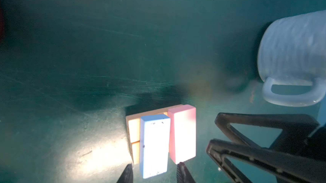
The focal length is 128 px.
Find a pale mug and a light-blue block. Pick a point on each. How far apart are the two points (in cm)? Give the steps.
Pale mug: at (298, 53), depth ≈ 16.9 cm
Light-blue block: at (153, 145), depth ≈ 12.9 cm
Difference in the image plane ≈ 21.6 cm
Depth difference = 16.9 - 12.9 = 4.0 cm
Distance = √(difference in the image plane² + depth difference²) = √(21.6² + 4.0²) = 22.0 cm
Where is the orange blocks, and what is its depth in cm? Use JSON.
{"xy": [133, 134], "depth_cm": 13.5}
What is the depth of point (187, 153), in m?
0.151
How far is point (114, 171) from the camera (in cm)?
14.9
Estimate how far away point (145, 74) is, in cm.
14.2
